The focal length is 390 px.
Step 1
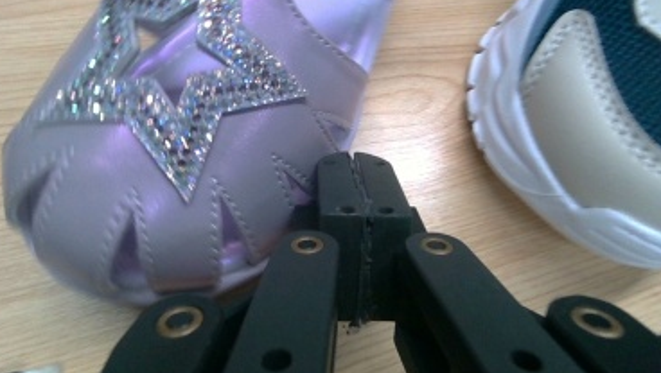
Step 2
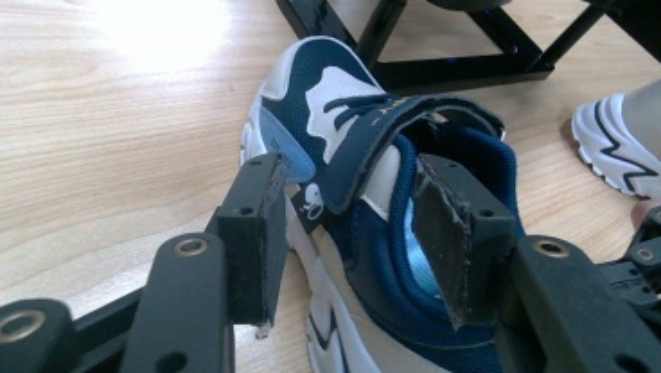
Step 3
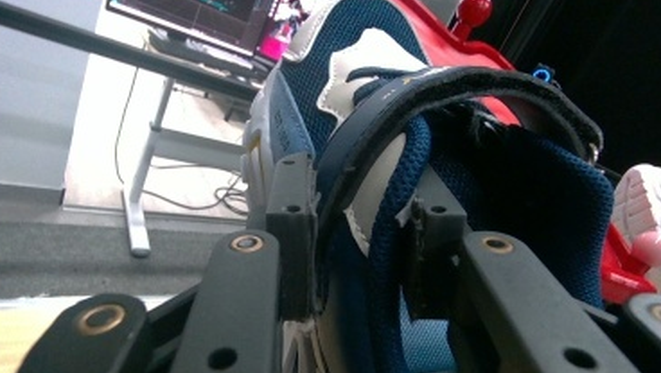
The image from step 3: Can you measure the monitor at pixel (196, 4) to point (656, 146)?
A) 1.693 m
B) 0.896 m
A

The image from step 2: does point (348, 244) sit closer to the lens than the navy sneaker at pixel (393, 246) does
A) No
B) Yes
A

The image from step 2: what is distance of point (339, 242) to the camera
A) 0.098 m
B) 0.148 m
B

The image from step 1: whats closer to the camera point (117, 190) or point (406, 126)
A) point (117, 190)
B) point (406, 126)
A

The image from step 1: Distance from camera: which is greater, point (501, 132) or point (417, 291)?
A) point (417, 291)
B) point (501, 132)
B

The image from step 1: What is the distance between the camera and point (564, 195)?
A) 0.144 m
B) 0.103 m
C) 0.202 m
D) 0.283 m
B

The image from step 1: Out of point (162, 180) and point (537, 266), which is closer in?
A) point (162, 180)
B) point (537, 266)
A

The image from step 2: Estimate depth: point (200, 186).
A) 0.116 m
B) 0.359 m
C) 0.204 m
C

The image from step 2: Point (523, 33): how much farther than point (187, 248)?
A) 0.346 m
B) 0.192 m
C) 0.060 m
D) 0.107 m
A

